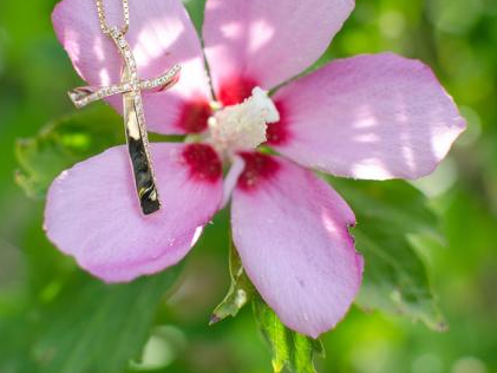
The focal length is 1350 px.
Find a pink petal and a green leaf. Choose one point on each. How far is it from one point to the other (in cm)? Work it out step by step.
Pink petal: at (368, 119), depth: about 28.7 cm
Green leaf: at (393, 248), depth: about 31.6 cm
Difference across the image: about 3.1 cm
Depth difference = 31.6 - 28.7 = 2.9 cm
Distance = sqrt(difference across the image^2 + depth difference^2) = sqrt(3.1^2 + 2.9^2) = 4.2 cm
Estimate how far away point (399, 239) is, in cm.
31.9
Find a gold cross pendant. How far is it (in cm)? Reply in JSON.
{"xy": [132, 117], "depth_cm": 28.6}
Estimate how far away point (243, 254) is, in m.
0.28
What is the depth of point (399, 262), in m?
0.31
